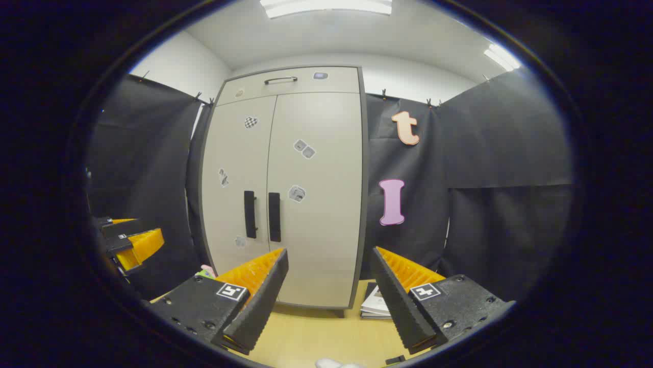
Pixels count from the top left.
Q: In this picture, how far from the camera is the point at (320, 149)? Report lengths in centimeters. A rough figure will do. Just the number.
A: 42
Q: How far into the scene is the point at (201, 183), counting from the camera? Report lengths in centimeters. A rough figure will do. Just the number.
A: 43
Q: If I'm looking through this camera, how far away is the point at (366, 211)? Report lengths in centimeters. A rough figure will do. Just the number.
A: 42
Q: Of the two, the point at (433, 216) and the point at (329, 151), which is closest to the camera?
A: point at (329, 151)
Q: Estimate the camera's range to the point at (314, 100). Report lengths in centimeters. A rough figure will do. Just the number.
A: 42
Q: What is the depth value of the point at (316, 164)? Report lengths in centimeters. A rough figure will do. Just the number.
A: 42
